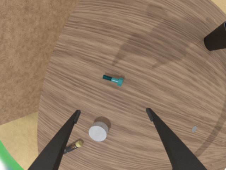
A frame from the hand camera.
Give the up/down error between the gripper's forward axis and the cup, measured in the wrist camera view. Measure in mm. Should be 127 mm up.
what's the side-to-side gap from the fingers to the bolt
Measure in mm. About 3 mm to the right.
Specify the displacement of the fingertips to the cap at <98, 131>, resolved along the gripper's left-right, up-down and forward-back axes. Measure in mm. 32 mm to the left, 100 mm down and 55 mm forward in the hand's frame.
